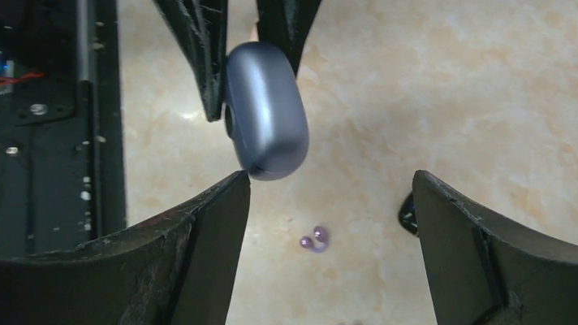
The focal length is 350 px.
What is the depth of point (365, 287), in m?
0.377
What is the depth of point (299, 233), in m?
0.391
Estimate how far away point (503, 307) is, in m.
0.071
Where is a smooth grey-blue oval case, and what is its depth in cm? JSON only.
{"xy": [265, 118], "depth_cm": 14.2}
